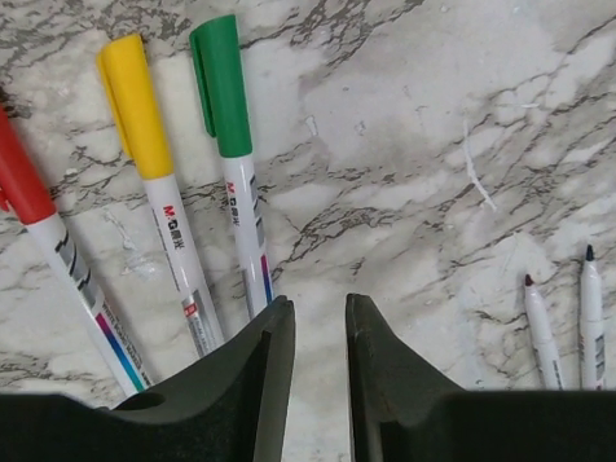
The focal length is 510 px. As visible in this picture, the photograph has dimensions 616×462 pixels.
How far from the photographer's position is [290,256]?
0.623 ft

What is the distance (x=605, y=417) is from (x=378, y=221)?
160 millimetres

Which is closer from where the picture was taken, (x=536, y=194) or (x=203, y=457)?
(x=203, y=457)

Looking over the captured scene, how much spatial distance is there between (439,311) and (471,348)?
0.027 m

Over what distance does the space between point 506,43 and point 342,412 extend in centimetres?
16.1

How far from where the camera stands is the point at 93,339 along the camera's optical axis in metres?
0.179

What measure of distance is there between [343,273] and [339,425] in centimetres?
7.3

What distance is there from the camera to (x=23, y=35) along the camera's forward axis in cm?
15.3

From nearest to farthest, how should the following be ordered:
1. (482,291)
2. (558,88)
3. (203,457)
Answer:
1. (203,457)
2. (558,88)
3. (482,291)

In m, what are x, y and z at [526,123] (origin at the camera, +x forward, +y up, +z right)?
(0.187, 0.041, 0.083)

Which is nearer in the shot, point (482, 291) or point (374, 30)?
point (374, 30)

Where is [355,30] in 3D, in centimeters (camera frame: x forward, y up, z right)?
(16.7, 6.6, 1.6)

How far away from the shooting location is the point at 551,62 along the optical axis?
0.593 ft

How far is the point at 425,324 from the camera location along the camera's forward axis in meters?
0.210

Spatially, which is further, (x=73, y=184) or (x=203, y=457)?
(x=73, y=184)

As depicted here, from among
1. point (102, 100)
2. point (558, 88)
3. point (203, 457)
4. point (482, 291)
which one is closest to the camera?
point (203, 457)

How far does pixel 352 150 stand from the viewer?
7.09 inches

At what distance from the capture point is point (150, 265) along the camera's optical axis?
0.182m

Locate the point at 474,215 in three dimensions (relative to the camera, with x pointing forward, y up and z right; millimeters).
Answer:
(197, 6, 66)

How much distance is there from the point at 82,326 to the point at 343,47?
13.4cm

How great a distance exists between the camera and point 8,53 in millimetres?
154

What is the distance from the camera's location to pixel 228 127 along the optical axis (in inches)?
6.33
